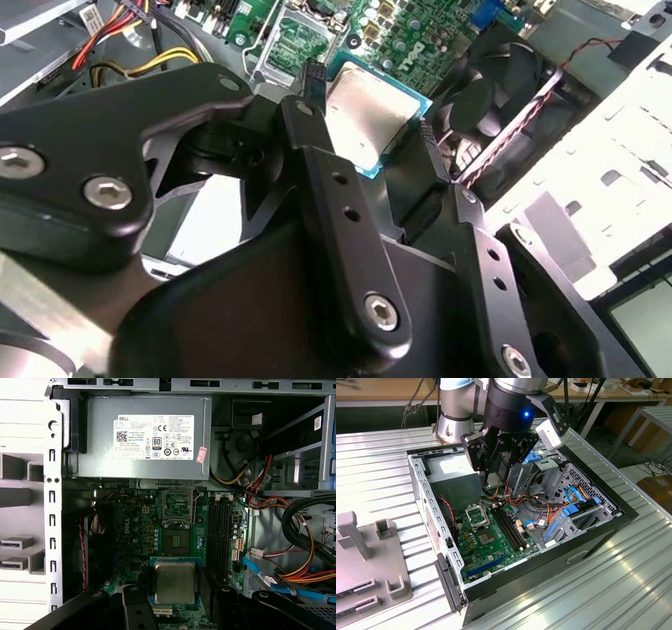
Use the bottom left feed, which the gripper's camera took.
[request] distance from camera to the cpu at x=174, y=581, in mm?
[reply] Roughly 154mm.
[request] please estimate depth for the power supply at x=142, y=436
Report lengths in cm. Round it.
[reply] Looks like 20cm.
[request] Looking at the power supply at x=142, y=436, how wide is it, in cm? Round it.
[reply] Looks like 8cm.
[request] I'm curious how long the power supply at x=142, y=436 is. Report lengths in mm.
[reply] About 119mm.
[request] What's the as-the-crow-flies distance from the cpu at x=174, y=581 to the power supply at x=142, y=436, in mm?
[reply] Just about 136mm.
